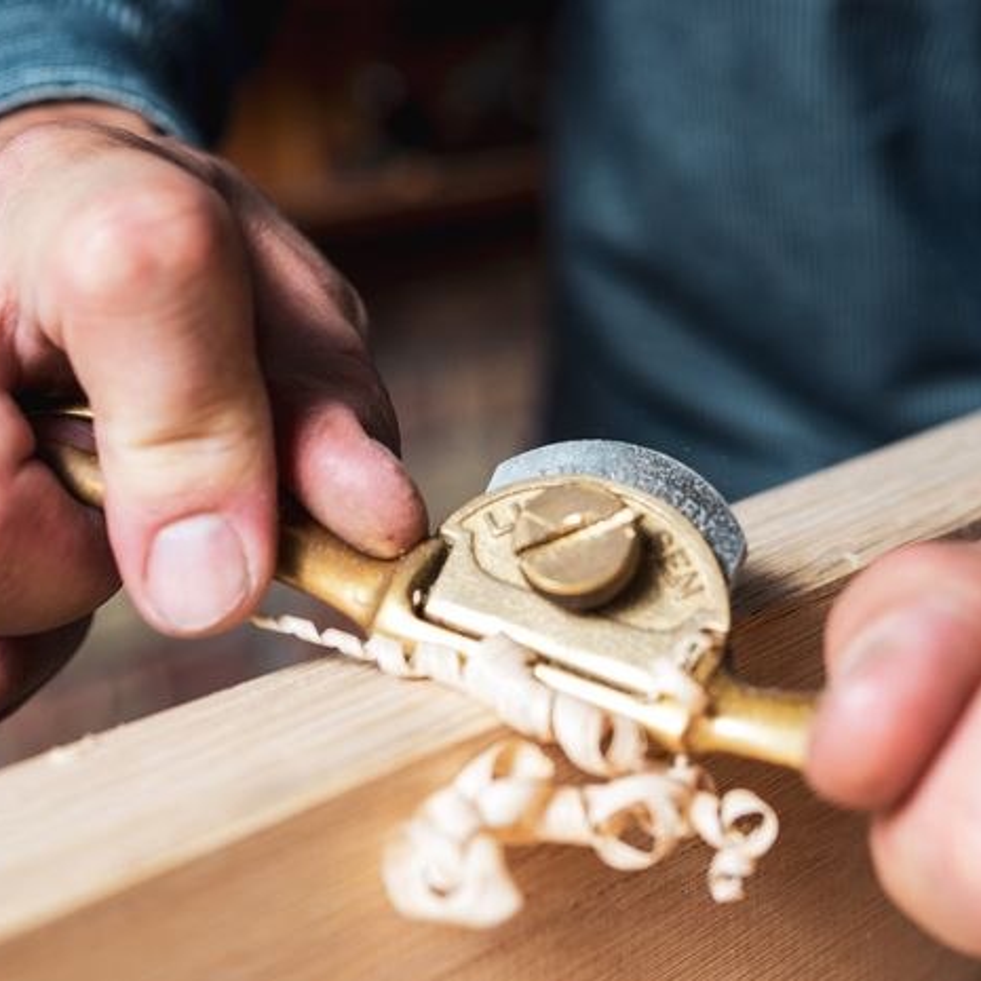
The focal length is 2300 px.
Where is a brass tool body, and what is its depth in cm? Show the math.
Location: (553, 627)
Edges: (41, 444), (813, 697)
Size in pixels = √((813 - 41)² + (697 - 444)²) = 812 px
Physical size ≈ 11.3 cm
Depth = focal length · physical size / size in pixels = 2300 · 11.3 / 812 = 32.0 cm
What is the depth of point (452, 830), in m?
0.30
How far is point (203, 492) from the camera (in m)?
0.32
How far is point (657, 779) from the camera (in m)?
0.30
